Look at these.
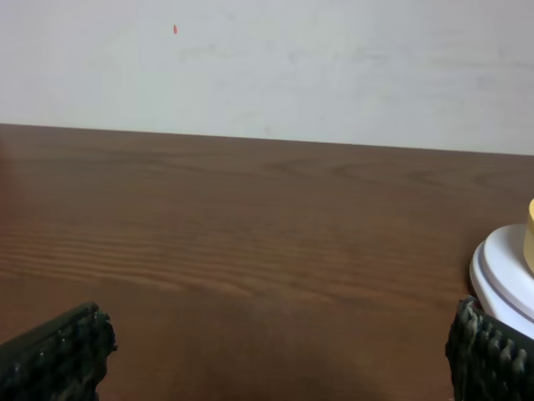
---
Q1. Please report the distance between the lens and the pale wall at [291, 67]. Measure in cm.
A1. about 54.8 centimeters

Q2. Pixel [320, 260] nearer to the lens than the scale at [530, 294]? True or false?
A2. false

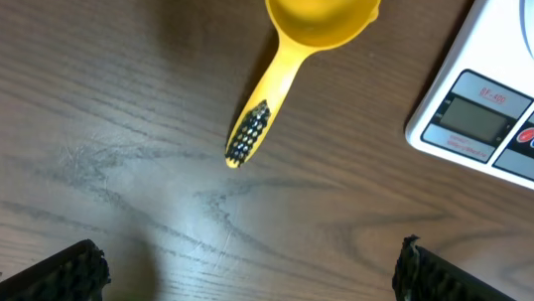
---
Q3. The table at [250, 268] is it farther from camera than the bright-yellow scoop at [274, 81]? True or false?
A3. true

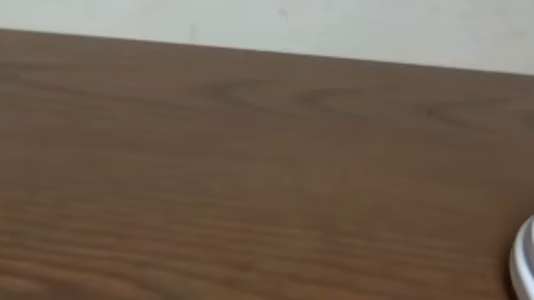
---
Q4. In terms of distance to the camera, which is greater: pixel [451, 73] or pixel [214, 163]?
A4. pixel [451, 73]

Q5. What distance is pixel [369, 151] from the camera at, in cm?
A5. about 46.3 centimeters

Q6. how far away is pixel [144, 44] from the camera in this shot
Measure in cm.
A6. about 59.8 centimeters

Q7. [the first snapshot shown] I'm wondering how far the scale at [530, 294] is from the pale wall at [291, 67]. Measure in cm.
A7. about 42.6 centimeters

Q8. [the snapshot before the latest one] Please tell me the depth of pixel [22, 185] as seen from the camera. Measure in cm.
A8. about 20.1 centimeters

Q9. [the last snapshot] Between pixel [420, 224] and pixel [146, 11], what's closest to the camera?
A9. pixel [420, 224]

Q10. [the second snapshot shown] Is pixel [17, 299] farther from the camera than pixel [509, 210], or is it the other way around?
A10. pixel [509, 210]

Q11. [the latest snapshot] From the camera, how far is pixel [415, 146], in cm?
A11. about 47.4 centimeters

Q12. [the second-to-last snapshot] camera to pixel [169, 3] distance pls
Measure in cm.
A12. about 18.5 centimeters

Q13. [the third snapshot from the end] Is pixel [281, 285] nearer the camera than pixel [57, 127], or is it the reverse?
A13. pixel [281, 285]

